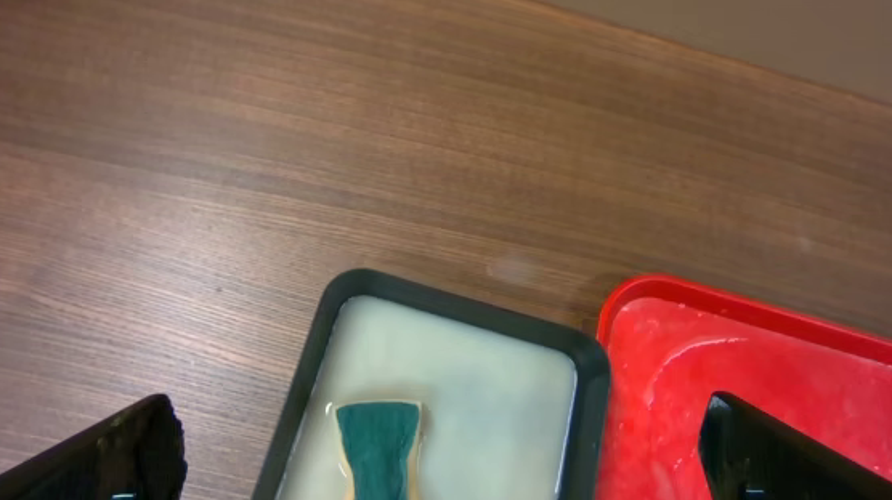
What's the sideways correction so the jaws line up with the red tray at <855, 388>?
Best guess: 30.4 centimeters right.

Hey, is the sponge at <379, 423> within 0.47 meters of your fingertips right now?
yes

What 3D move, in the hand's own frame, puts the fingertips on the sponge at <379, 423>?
Go 3.6 centimeters left, 16.1 centimeters down and 15.7 centimeters forward.

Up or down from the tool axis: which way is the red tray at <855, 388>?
It's down.

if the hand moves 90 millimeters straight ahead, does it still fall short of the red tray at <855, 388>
yes

